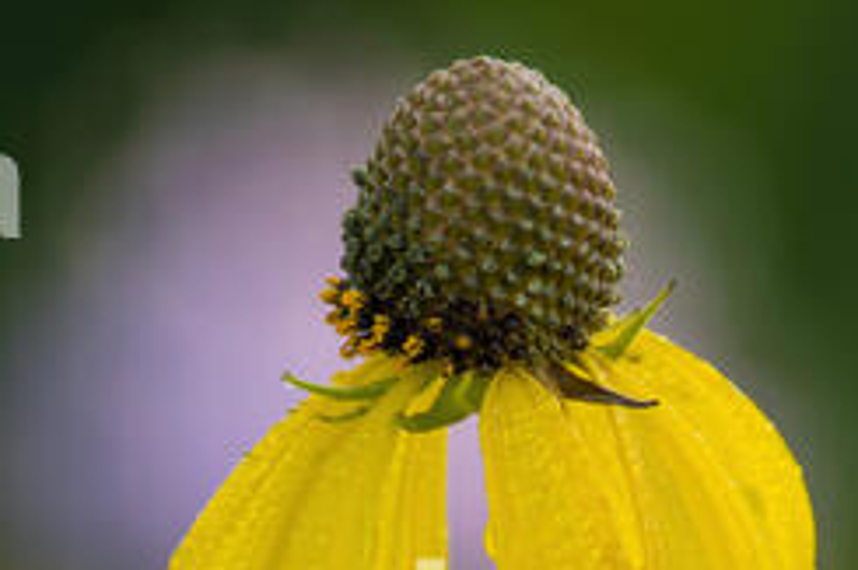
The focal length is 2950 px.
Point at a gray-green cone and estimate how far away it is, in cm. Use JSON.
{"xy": [481, 225], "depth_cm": 16.8}
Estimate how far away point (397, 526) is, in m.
0.166
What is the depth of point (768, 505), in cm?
17.0
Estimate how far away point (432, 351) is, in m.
0.172
